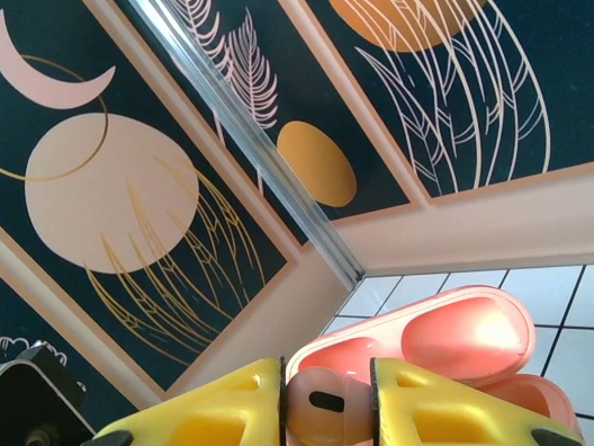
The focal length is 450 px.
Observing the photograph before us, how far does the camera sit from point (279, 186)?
855mm

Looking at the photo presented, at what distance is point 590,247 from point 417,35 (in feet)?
1.109

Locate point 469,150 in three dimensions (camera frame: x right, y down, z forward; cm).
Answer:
(22.4, -9.4, 56.4)

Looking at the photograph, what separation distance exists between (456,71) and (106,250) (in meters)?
0.556

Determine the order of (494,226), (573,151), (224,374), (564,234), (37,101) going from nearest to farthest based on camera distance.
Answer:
(573,151), (564,234), (494,226), (37,101), (224,374)

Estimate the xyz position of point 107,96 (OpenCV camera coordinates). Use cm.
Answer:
(-30.1, -20.2, 72.0)

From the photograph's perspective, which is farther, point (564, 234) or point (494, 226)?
point (494, 226)

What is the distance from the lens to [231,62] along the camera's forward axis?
2.480 ft

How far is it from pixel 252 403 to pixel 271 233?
0.776m

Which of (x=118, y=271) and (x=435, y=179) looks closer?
(x=435, y=179)

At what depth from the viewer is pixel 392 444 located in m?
0.061

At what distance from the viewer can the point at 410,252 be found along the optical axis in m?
0.779

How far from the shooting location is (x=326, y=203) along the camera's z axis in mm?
845

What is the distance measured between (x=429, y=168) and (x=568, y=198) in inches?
7.27

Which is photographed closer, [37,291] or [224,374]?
[37,291]

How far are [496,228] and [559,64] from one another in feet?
0.824

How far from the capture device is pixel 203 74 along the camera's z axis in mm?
795

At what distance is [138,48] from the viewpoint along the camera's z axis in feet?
2.480

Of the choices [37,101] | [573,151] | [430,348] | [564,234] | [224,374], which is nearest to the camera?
[430,348]

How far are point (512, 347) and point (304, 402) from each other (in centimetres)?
4.7

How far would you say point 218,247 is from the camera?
0.788 metres

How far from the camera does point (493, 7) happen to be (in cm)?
43.6

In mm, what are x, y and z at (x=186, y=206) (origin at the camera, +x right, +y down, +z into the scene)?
(-188, -28, 767)
